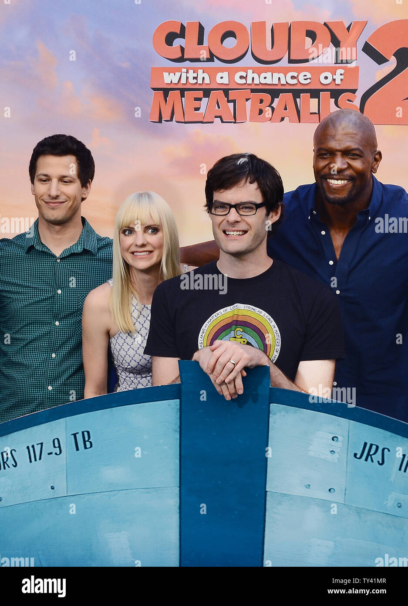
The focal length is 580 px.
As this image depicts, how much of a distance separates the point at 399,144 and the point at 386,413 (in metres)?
1.25

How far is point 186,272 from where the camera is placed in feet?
7.96

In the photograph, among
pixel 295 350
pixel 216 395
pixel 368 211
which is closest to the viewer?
pixel 216 395

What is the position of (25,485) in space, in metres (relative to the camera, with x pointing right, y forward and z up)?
(-0.52, 1.68, -0.53)

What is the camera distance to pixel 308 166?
279cm

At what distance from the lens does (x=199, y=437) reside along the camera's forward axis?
5.30 ft

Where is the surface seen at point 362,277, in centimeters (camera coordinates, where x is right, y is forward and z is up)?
(70, 254, 11)

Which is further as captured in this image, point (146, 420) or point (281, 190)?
point (281, 190)

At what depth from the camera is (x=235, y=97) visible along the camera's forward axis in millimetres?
2691

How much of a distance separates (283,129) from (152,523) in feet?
6.12

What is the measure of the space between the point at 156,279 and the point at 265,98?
3.36 feet

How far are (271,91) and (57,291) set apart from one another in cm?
134

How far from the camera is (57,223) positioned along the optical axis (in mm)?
2568

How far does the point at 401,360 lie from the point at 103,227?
1556 mm

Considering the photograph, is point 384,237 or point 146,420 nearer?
point 146,420

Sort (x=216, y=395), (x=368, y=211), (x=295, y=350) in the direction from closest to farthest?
1. (x=216, y=395)
2. (x=295, y=350)
3. (x=368, y=211)

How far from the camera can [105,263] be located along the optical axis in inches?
104

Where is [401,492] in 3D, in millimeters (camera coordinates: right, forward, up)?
(557, 1634, -536)

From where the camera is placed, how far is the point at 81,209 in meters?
2.79

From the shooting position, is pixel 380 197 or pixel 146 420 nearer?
pixel 146 420

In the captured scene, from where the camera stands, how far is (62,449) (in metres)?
1.64

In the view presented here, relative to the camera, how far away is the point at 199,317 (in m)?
2.05
